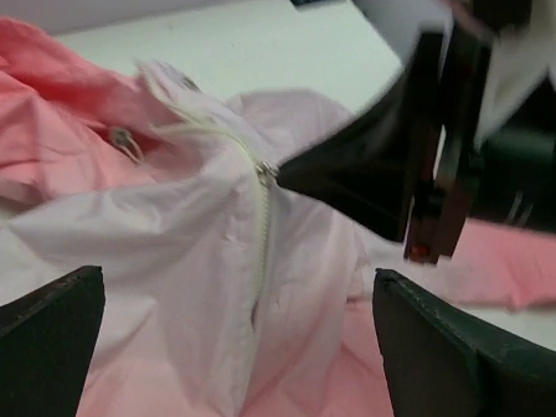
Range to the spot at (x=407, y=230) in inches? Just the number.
9.2
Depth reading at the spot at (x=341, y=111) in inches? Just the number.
25.3
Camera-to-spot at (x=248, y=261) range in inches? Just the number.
12.1
